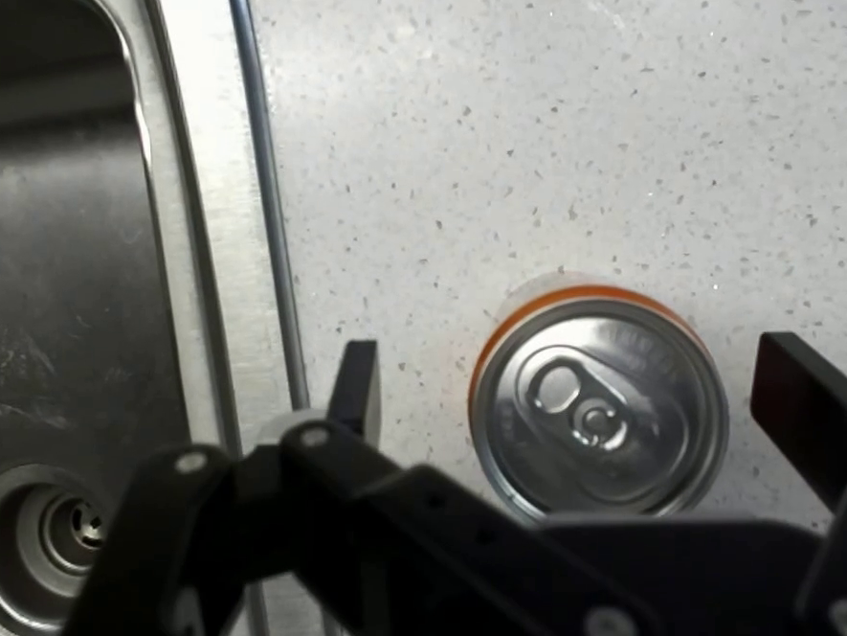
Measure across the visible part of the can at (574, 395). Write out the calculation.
Real size: about 5.6 cm
Edge pixels: (469, 398), (723, 392)
Size in pixels = sqrt((723 - 469)^2 + (398 - 392)^2) = 254 px
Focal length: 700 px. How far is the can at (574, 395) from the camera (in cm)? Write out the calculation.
Distance from the camera = focal length * real size / size in pixels = 700 * 5.6 / 254 = 15.4 cm
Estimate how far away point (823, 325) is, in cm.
24.9
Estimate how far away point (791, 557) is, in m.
0.090
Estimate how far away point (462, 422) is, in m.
0.266
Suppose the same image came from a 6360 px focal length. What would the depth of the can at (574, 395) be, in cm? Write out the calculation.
Distance from the camera = focal length * real size / size in pixels = 6360 * 5.6 / 254 = 140.2 cm
